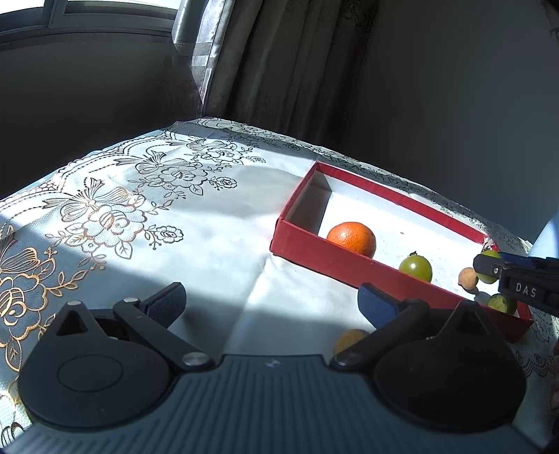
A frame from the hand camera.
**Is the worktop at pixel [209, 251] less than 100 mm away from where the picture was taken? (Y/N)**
N

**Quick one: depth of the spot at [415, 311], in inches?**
around 3.3 in

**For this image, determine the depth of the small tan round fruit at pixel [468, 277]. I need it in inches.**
around 9.2 in

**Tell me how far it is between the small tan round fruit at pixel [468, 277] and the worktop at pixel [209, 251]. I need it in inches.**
around 11.1 in

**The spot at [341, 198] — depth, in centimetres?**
around 35.0 cm

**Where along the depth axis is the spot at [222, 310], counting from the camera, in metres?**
around 0.160 m

